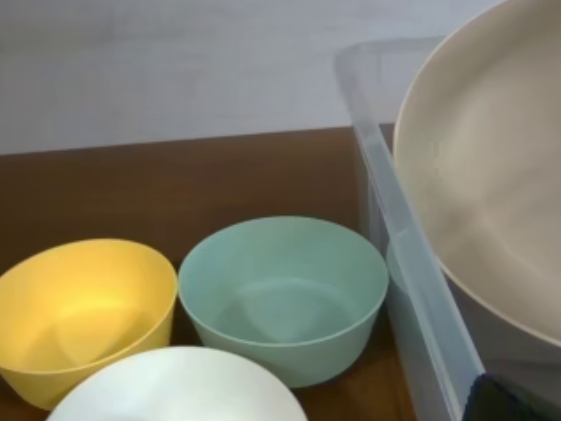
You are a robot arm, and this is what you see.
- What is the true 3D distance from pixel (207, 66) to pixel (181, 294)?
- 33.6 centimeters
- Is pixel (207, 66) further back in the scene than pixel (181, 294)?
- yes
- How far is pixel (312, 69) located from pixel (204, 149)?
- 13.7 centimeters
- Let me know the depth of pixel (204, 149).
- 60.3 centimeters
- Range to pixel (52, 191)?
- 53.9 centimeters
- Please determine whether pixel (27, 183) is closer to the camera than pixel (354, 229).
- no
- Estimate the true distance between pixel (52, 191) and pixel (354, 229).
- 29.4 centimeters
